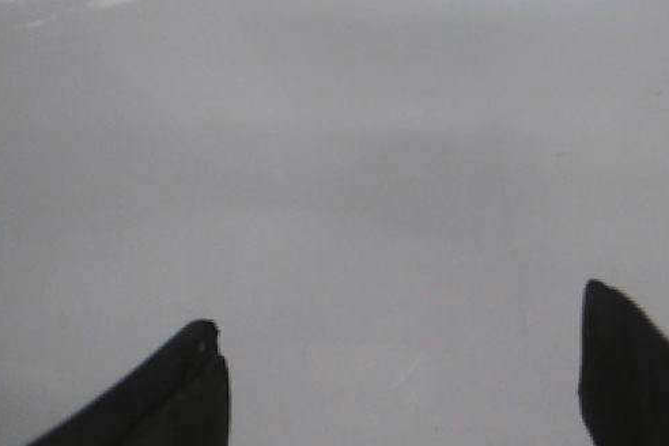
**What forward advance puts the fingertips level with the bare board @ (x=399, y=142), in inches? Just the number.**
9.3

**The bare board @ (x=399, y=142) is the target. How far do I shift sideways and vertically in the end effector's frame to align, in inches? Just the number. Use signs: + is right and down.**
[-0.1, 1.3]

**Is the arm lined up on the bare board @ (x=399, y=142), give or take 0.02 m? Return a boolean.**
False

